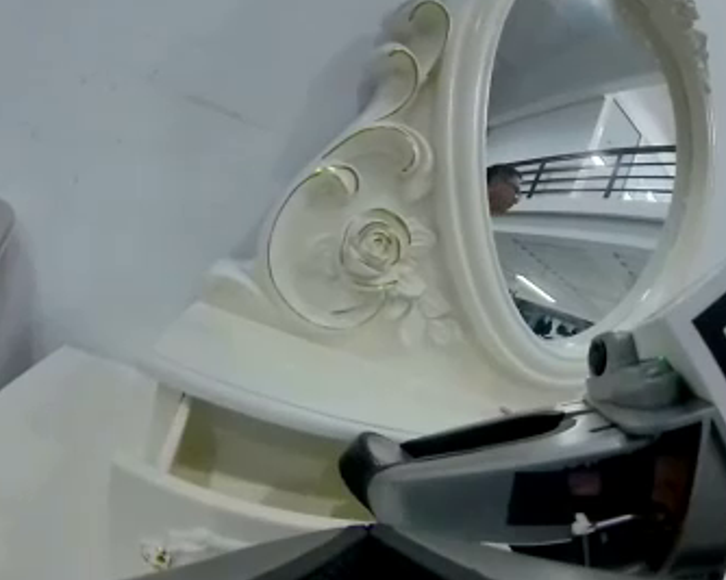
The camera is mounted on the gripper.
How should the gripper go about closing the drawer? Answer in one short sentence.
Push gently on the middle of its front until it slides shut, keeping clear of the mirror.

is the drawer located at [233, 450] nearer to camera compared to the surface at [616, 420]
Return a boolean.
false

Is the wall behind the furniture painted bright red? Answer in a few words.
No, it's a pale grey-white.

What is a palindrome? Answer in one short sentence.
It is a word or phrase that reads the same forwards and backwards.

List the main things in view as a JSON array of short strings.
["oval mirror", "carved cream frame", "open drawer", "dressing table", "wall", "gripper"]

